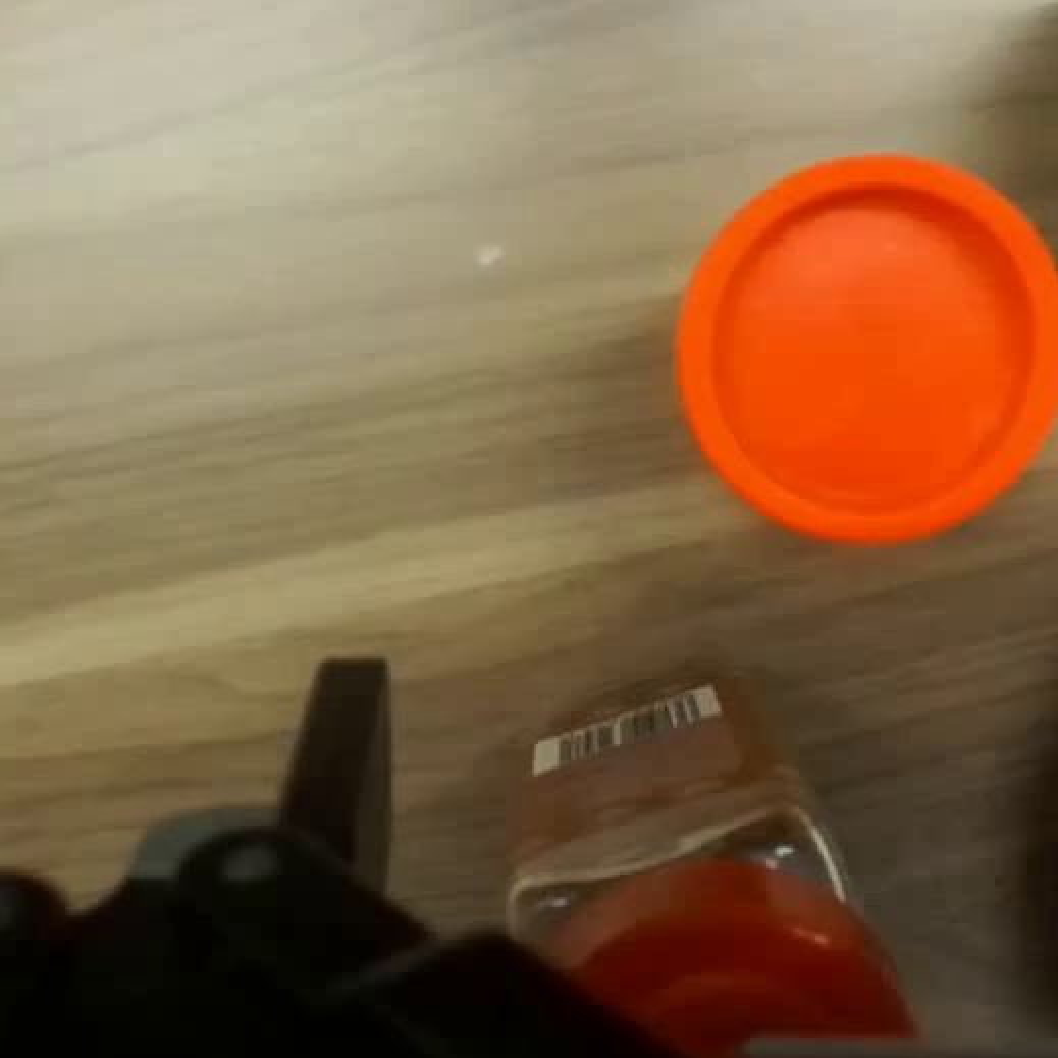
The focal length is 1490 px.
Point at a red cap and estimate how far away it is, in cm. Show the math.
Pixel: (873, 323)
Edges: (874, 157), (874, 541)
Size in the image = 541 − 157 = 384 px
Physical size ≈ 5.0 cm
Depth = focal length × physical size ÷ size in the image = 1490 × 5.0 ÷ 384 = 19.4 cm
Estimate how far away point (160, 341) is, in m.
0.257
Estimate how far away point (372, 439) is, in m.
0.257
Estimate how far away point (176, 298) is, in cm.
25.6
